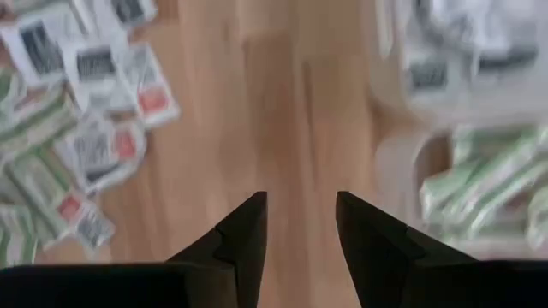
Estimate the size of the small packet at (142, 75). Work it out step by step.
Actual size ≈ 6.2 cm
Edges: (129, 46), (164, 122)
Size in pixels = √((164 - 129)² + (122 - 46)²) = 84 px
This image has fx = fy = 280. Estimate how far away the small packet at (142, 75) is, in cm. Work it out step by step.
Distance from the camera = focal length · actual size / size in pixels = 280 · 6.2 / 84 = 20.7 cm
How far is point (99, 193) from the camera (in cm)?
21.9
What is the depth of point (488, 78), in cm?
19.7
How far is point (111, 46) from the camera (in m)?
0.21
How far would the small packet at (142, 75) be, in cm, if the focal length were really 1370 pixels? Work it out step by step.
Distance from the camera = focal length · actual size / size in pixels = 1370 · 6.2 / 84 = 101.1 cm
